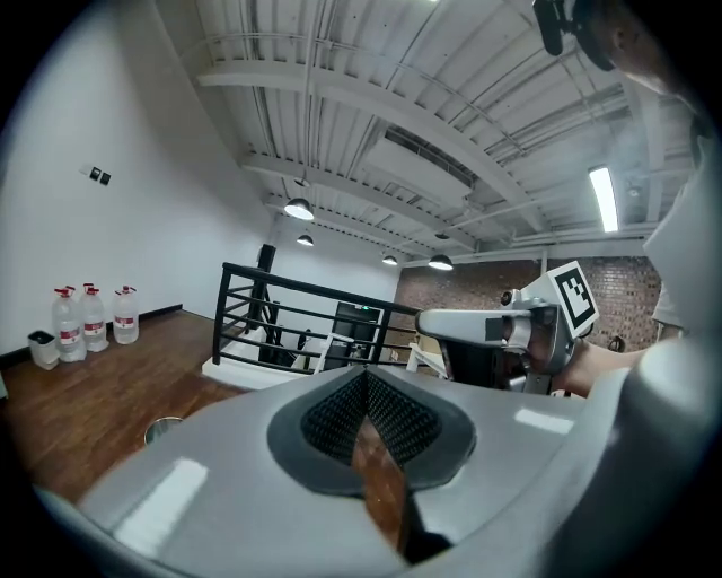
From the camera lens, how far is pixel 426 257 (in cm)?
621.6

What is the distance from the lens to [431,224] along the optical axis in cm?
357.0

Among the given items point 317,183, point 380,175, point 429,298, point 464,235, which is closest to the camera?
point 380,175

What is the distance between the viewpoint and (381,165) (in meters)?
2.010

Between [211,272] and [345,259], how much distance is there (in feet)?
15.235

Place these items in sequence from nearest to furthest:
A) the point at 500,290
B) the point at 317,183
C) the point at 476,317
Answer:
the point at 476,317, the point at 317,183, the point at 500,290

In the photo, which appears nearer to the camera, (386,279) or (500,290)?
(500,290)

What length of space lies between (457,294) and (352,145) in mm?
4362

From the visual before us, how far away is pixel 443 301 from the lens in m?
4.899

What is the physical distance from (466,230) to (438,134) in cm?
312.0

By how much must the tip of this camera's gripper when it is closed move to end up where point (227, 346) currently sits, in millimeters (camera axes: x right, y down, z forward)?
(-1419, 589, 1332)

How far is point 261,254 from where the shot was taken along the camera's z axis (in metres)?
2.167

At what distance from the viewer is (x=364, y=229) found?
521.7cm

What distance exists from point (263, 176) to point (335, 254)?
12.266 feet

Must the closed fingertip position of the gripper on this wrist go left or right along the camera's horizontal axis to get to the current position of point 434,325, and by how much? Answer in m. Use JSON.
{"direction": "right", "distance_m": 0.052}

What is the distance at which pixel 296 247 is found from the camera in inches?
241.41

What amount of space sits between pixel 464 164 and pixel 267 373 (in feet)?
10.014

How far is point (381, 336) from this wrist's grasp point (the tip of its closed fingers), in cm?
154.4

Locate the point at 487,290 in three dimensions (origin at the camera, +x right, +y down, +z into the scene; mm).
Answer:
(2999, 153, 3574)

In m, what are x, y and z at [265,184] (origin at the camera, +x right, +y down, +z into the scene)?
(-2.563, -2.629, 3.756)

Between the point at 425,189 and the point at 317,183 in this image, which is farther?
the point at 317,183

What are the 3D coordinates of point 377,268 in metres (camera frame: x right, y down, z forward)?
(0.593, -0.683, 7.086)

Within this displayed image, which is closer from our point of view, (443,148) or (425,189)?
(443,148)

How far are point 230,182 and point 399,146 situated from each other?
2.970m

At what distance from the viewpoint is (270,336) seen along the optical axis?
3532mm

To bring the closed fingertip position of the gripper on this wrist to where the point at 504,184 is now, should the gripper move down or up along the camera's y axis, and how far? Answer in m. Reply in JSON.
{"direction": "up", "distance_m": 1.356}

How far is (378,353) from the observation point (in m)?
1.568
